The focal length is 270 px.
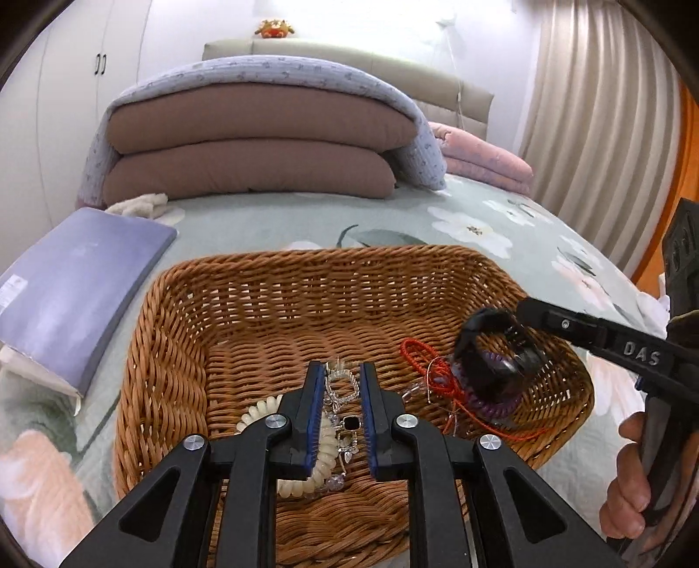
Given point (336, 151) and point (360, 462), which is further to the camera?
point (336, 151)

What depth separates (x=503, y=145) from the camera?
1658 mm

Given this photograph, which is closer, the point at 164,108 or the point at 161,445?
the point at 161,445

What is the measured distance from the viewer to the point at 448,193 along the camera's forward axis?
706 mm

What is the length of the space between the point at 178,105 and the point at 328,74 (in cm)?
27.6

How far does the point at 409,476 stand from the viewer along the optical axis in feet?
0.213

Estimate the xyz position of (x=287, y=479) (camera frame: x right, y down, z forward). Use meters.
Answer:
(-0.017, 0.054, 0.067)

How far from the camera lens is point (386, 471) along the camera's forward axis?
2.55 inches

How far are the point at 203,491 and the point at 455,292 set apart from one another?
0.251 meters

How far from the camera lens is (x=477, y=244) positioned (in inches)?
17.11

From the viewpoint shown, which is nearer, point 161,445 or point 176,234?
point 161,445

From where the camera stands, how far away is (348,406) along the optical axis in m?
0.154

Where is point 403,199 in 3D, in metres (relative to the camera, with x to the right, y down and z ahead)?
(0.131, -0.222, 0.563)

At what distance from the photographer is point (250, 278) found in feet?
0.596

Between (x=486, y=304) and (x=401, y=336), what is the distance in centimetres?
9.0

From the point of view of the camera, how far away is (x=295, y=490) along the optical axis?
0.104 m

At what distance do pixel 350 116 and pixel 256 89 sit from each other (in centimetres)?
18.5
